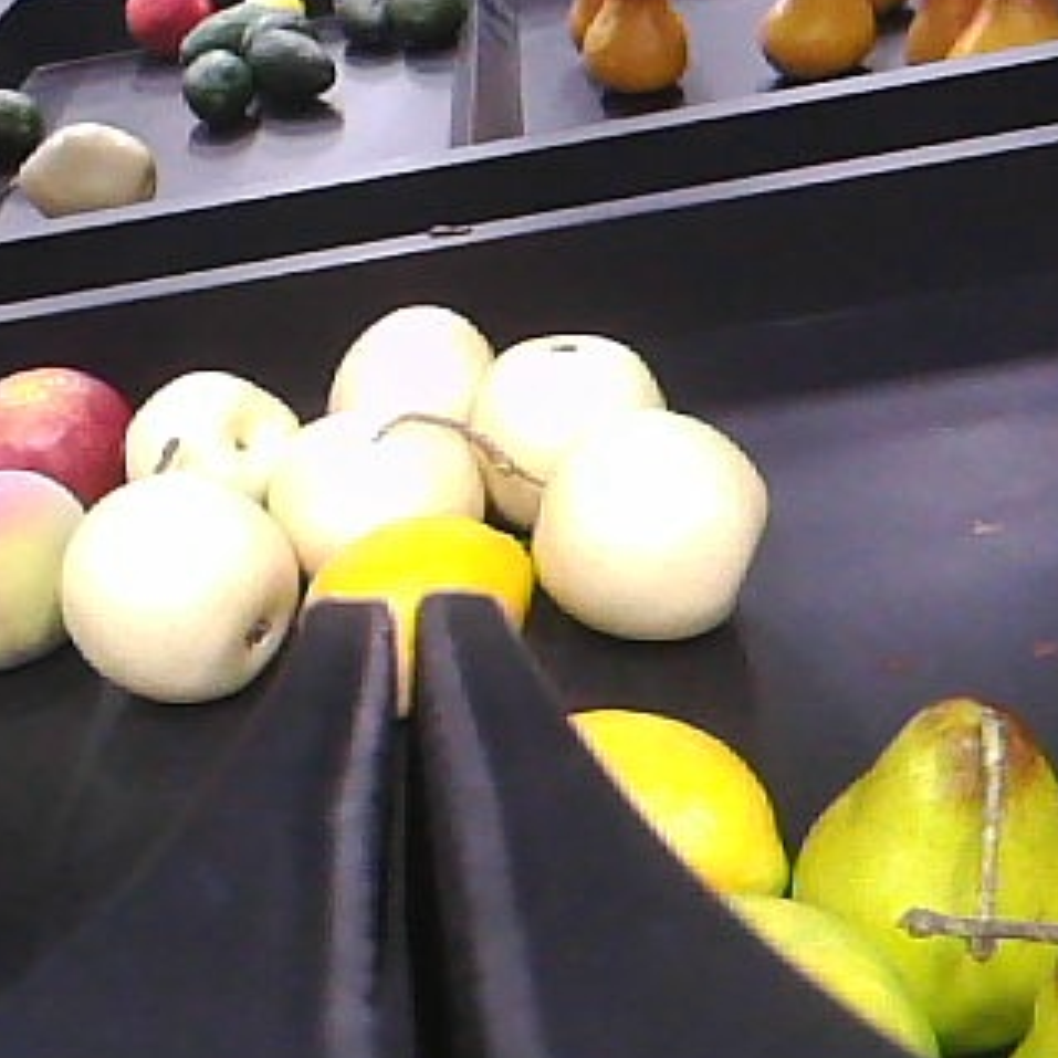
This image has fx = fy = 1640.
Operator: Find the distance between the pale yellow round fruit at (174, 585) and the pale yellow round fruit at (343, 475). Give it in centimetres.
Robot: 8.1 centimetres.
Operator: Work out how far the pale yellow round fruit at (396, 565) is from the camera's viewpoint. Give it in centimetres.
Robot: 56.3 centimetres.
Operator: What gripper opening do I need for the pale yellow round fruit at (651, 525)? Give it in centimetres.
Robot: 7.3 centimetres.
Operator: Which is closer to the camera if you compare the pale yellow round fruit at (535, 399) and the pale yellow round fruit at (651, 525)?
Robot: The pale yellow round fruit at (651, 525).
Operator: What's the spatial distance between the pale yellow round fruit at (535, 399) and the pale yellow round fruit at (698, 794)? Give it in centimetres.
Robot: 23.1 centimetres.
